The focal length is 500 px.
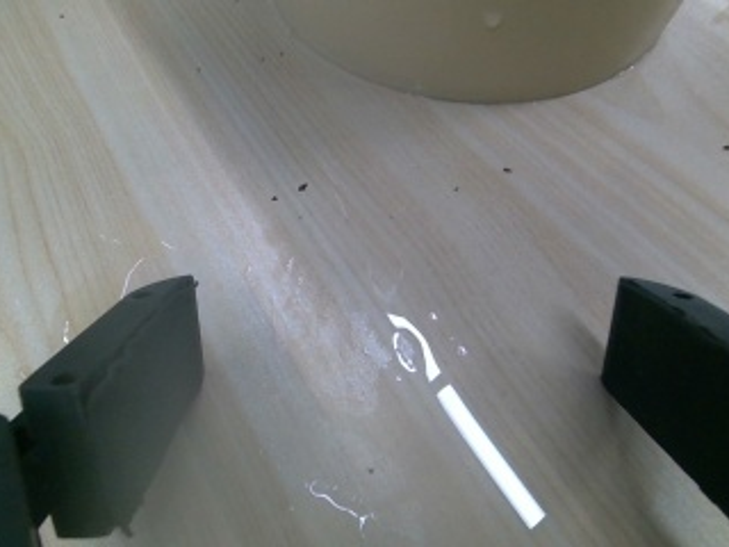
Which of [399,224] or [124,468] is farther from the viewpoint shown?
[399,224]

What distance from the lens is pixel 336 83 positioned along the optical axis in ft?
0.47

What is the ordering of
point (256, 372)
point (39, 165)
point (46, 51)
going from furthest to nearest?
point (46, 51)
point (39, 165)
point (256, 372)

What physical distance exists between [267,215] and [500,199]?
0.06 m

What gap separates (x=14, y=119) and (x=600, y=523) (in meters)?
0.17

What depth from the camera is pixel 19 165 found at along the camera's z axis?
0.419 feet

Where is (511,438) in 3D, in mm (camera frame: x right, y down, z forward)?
(28, 32, 95)

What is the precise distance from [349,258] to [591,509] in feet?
0.23

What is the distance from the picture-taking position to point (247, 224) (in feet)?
0.39

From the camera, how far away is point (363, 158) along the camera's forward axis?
0.13 m

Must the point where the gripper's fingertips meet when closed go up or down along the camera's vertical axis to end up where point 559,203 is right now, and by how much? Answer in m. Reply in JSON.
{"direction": "up", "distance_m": 0.023}

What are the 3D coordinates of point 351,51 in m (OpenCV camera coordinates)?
(-0.003, -0.062, 0.138)

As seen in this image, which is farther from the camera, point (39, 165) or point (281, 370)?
point (39, 165)

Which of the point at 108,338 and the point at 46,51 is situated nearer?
the point at 108,338

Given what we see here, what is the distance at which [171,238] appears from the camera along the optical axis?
0.12 meters

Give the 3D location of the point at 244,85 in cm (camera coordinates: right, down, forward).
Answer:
(-3.4, -5.4, 14.2)

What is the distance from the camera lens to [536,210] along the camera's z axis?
121 mm

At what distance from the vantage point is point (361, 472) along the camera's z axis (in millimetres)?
92

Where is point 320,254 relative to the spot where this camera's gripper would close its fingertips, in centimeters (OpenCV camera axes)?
(-1.8, -1.1, 0.2)

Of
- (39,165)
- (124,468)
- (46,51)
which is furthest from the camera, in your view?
(46,51)

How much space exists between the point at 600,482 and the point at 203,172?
0.368 ft

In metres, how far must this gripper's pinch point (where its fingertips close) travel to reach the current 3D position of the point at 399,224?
0.02

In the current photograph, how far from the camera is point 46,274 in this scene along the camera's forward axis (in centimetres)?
11.2

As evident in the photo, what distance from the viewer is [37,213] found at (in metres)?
0.12

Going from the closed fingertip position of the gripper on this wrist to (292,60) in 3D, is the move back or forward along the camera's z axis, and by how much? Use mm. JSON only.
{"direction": "forward", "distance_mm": 34}

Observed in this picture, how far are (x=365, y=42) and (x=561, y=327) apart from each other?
8.9 centimetres

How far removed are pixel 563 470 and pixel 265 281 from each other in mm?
72
